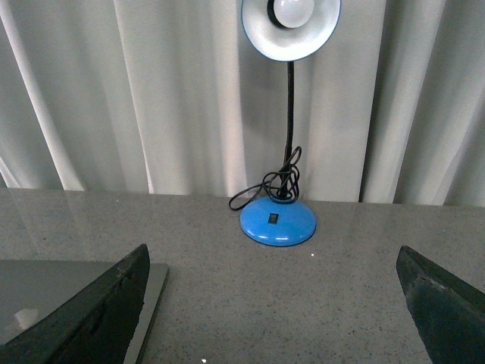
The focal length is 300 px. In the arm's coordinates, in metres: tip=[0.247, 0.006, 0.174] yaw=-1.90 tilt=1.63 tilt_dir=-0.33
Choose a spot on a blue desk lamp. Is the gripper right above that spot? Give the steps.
Blue desk lamp: at (277, 221)
Where the gripper would land: below the image
Error right in the image ≈ 0.046 m
Error up in the image ≈ 0.359 m
Image right, in the arm's axes = (cos(yaw), sin(yaw)) = (cos(-1.90), sin(-1.90)) = (-0.323, -0.946)
Image up, in the arm's axes = (-sin(yaw), cos(yaw)) = (0.946, -0.323)
Move = error right × image right + error up × image up = 0.046 × (-0.323, -0.946) + 0.359 × (0.946, -0.323) = (0.325, -0.159) m
Goal = tip + move = (0.247, 0.006) + (0.325, -0.159) = (0.572, -0.153) m
Distance to move = √(0.325² + (-0.159)²) = 0.362 m
Lined up (within 0.02 m)? 0.362 ≥ 0.02, so no
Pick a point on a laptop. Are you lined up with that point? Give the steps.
Laptop: at (45, 293)
Where the gripper would land: below the image
Error right in the image ≈ -0.285 m
Error up in the image ≈ 0.219 m
Image right, in the arm's axes = (cos(yaw), sin(yaw)) = (cos(-1.90), sin(-1.90)) = (-0.323, -0.946)
Image up, in the arm's axes = (-sin(yaw), cos(yaw)) = (0.946, -0.323)
Move = error right × image right + error up × image up = -0.285 × (-0.323, -0.946) + 0.219 × (0.946, -0.323) = (0.299, 0.199) m
Goal = tip + move = (0.247, 0.006) + (0.299, 0.199) = (0.546, 0.205) m
Distance to move = √(0.299² + 0.199²) = 0.359 m
Lined up (within 0.02 m)? 0.359 ≥ 0.02, so no
